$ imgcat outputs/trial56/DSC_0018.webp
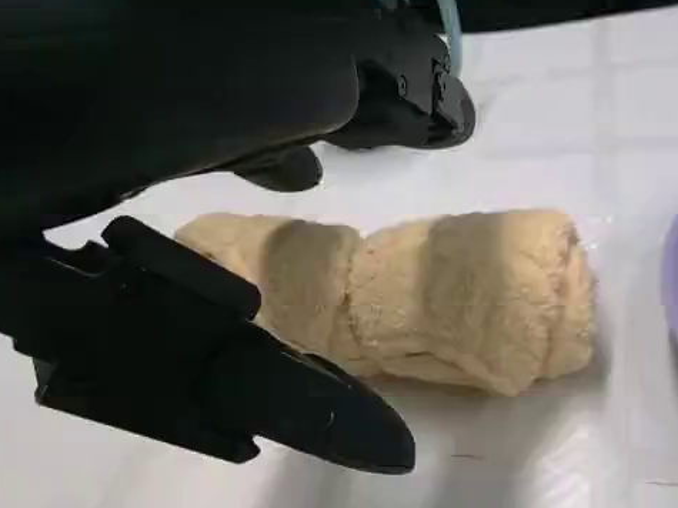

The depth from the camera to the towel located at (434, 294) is 0.176 metres.
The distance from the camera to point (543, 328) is 0.164 metres.
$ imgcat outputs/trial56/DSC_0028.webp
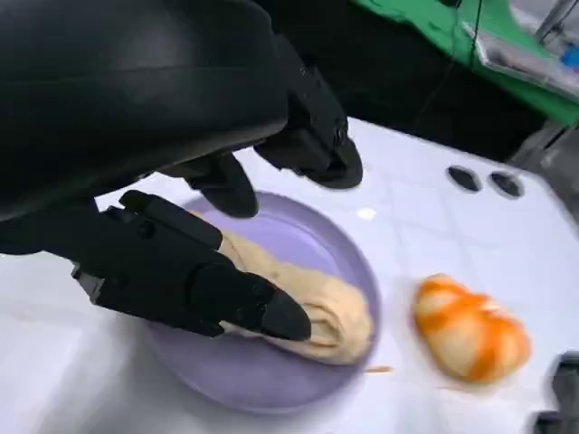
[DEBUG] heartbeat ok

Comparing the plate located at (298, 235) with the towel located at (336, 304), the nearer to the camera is the towel.
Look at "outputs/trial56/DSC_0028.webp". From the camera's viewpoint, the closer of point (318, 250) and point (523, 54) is point (318, 250).
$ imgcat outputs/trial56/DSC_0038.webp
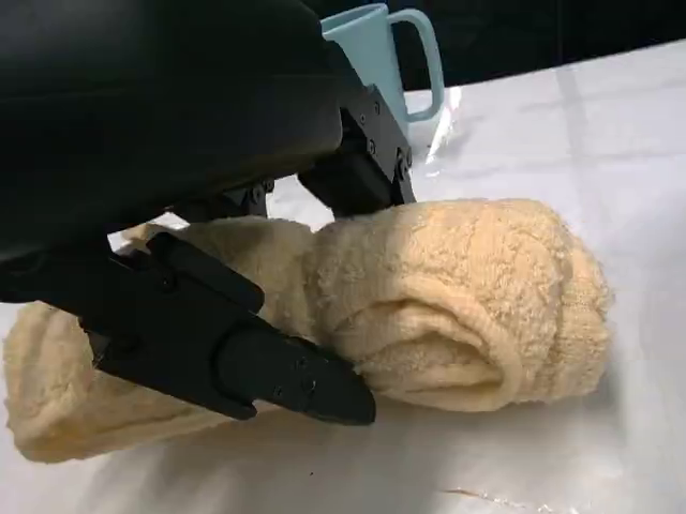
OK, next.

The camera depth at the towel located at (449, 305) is 0.098 metres.
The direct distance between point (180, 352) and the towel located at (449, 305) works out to 0.059 metres.
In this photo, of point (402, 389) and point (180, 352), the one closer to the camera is point (180, 352).
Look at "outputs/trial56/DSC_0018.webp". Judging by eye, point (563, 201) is 0.267 metres from the camera.
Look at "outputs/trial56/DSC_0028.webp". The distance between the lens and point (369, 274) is 0.317 metres.
